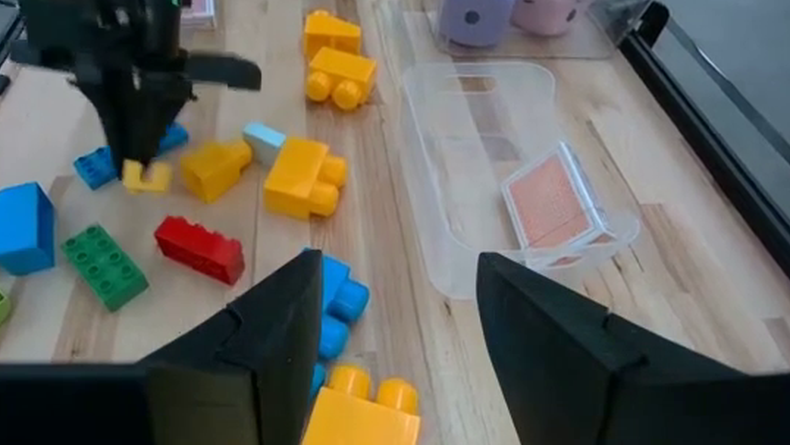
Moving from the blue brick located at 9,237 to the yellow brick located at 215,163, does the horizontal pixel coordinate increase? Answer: yes
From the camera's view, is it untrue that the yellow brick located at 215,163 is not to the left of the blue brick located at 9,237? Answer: no
